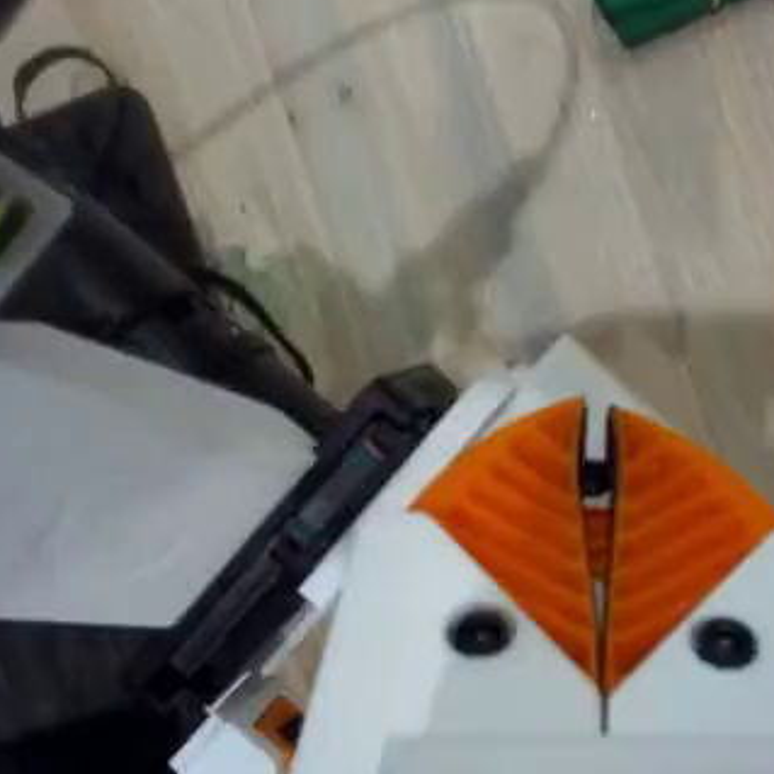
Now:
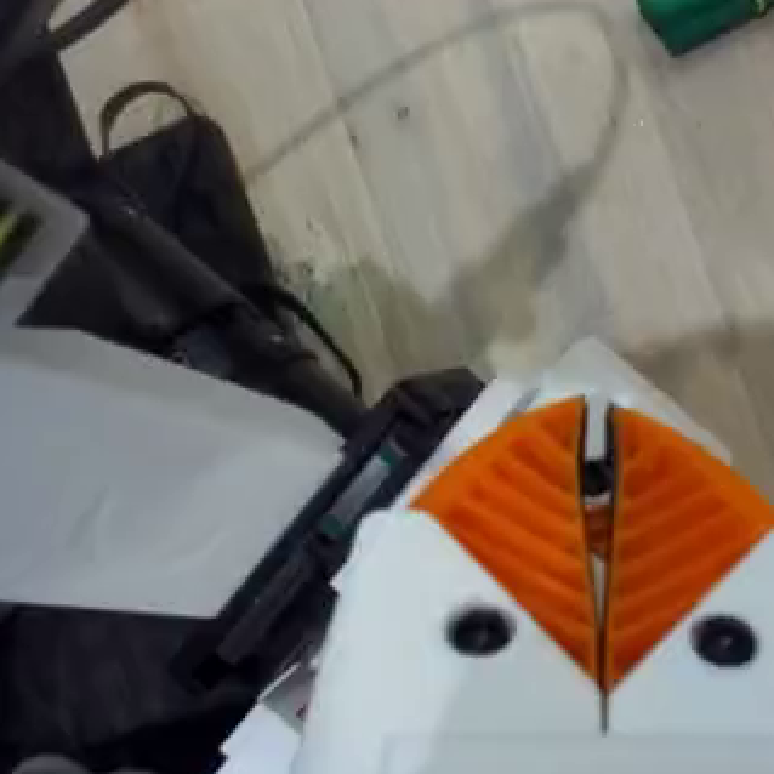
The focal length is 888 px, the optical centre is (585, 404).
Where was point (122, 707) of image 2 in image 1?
[5, 712]
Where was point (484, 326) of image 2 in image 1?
[429, 316]
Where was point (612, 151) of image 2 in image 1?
[562, 142]
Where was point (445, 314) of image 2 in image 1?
[387, 303]
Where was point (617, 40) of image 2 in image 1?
[570, 29]
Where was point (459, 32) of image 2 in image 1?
[406, 12]
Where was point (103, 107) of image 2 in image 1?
[16, 73]
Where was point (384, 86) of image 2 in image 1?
[325, 64]
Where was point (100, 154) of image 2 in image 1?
[12, 123]
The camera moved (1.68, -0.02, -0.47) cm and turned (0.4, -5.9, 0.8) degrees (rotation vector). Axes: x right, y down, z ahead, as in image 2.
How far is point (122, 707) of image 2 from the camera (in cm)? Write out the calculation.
Same point in image 1: (5, 712)
Lens distortion: small
With the camera's turn undone = (5, 712) rotated by (-0.4, 5.9, -0.8) degrees = (130, 708)
Parallax in x = 130 − 122 = 8 px, too small to triangulate
Estimated depth ≈ 148.3 cm
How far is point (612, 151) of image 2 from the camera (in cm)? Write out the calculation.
Same point in image 1: (562, 142)
Lens distortion: small
With the camera's turn undone = (562, 142) rotated by (-0.4, 5.9, -0.8) degrees = (650, 148)
Parallax in x = 650 − 612 = 38 px
Pixels from centre = 650 − 585 = 65 px
Depth = (focal length × move right − pixels from centre × move ahead) / parallax = (888 × 1.68 − 65 × (-0.47)) / 38 = (1491.84 − (-30.55)) / 38 = 1522.39 / 38 = 40.1 cm
